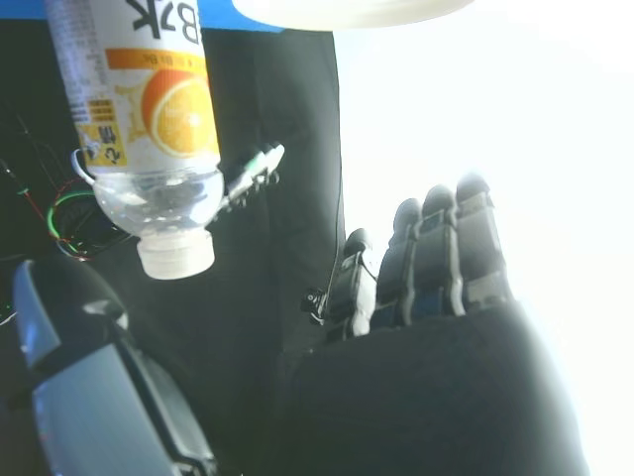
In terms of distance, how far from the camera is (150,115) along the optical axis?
125mm

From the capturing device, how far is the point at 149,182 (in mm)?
136

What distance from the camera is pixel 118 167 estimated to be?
0.13 meters

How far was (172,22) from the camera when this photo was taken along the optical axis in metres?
0.12

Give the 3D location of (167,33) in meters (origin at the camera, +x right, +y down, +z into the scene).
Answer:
(-0.067, -0.083, 0.120)

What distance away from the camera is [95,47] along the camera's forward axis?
0.11 metres

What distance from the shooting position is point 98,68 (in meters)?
0.12

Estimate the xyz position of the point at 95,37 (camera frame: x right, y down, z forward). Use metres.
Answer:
(-0.091, -0.076, 0.111)

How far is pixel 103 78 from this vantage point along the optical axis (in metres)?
0.12

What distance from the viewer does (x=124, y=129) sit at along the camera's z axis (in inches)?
4.90

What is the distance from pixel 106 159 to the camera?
130 millimetres

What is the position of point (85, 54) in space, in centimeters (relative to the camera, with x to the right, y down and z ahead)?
(-9.6, -7.1, 11.3)
